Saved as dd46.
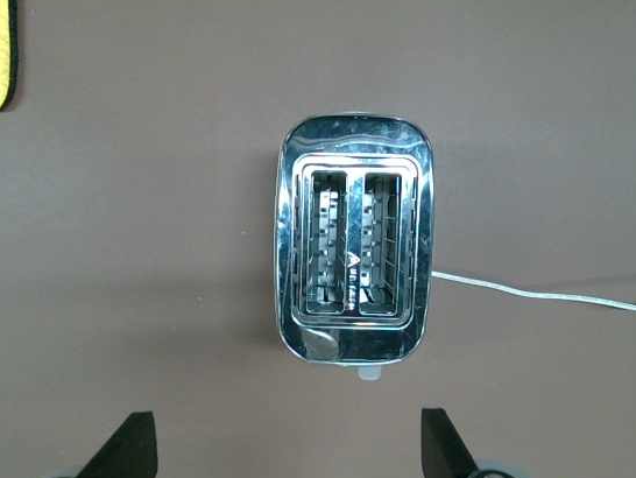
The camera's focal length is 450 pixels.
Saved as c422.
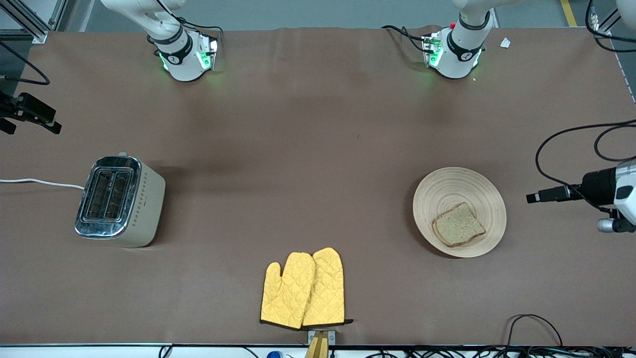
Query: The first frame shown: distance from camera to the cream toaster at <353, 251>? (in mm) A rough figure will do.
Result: 442 millimeters.
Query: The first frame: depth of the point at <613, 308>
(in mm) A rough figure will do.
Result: Depth: 619 millimeters.
